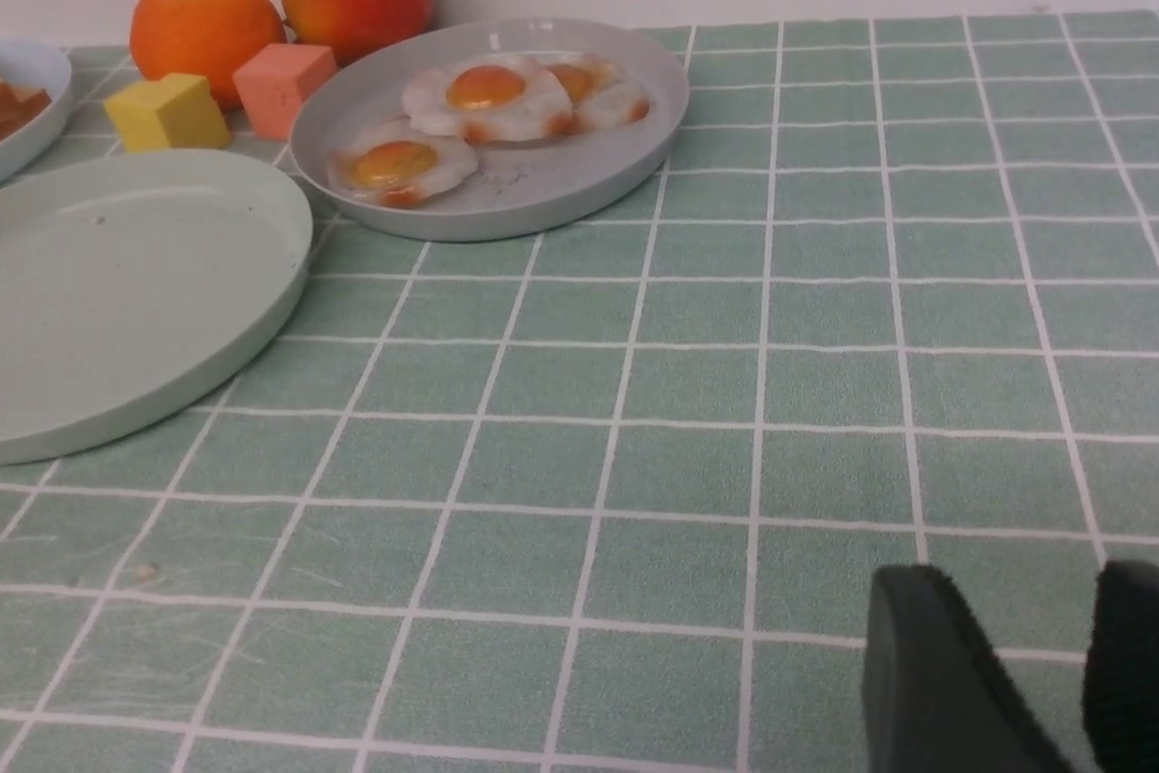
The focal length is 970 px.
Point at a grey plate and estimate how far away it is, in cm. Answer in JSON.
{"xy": [538, 186], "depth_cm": 43.3}
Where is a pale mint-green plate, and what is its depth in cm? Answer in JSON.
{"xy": [114, 277], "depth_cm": 41.5}
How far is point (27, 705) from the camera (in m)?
0.270
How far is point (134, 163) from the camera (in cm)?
45.5
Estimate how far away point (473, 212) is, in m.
0.398
